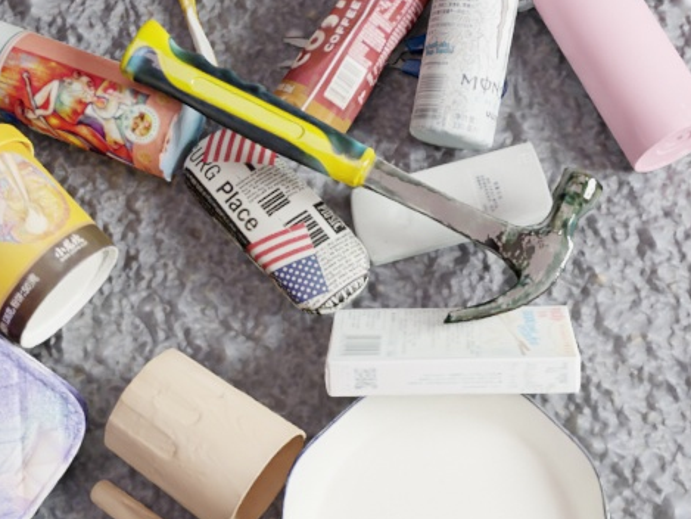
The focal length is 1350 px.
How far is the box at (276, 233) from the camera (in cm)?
94.0
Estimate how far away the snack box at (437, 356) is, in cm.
87.2
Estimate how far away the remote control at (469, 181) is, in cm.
93.6
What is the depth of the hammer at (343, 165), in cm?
88.9
